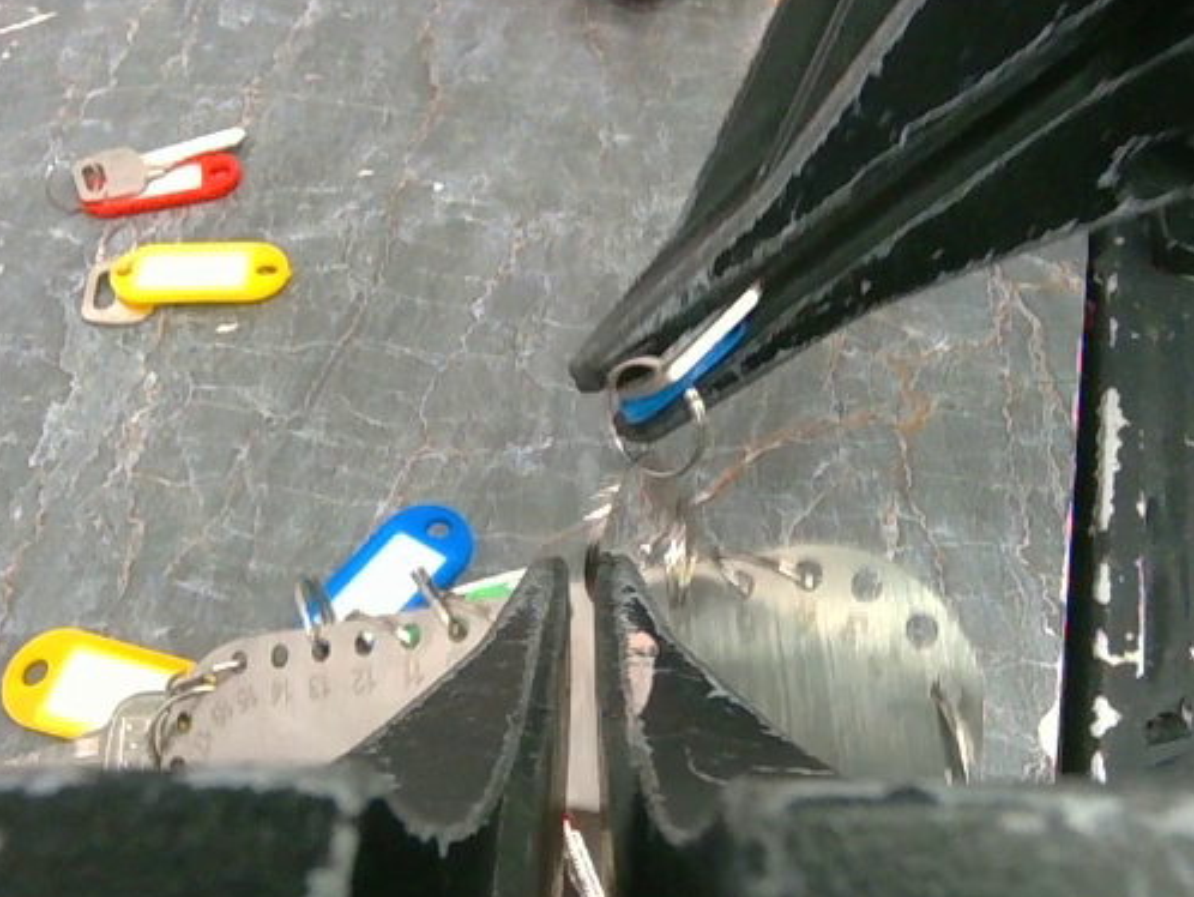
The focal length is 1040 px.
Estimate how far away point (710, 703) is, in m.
0.093
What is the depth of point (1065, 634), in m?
0.230
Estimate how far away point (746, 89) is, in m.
0.167
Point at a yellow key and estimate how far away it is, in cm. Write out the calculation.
Pixel: (216, 269)
Edges: (111, 277), (288, 269)
Apparent size = √((288 - 111)² + (277 - 269)²) = 177 px
Physical size ≈ 4.8 cm
Depth = focal length · physical size / apparent size = 1040 · 4.8 / 177 = 28.2 cm
